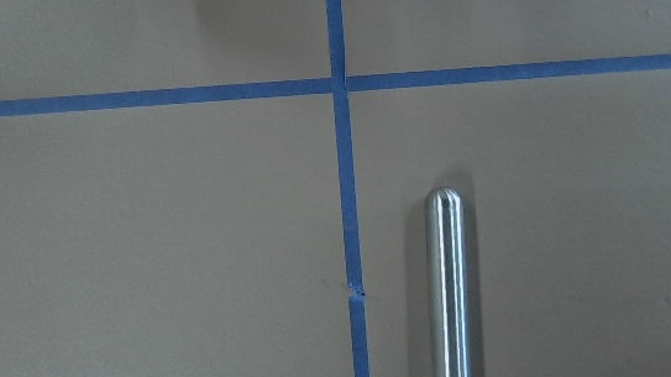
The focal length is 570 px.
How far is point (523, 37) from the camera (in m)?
0.374
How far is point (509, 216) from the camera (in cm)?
37.7
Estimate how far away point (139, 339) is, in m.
0.371
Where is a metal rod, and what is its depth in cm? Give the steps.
Pixel: (445, 204)
Edge pixels: (432, 327), (466, 325)
Size in the image = √((466 - 432)² + (327 - 325)²) = 34 px
Real size ≈ 2.2 cm
Depth = focal length × real size / size in the image = 570 × 2.2 / 34 = 36.9 cm
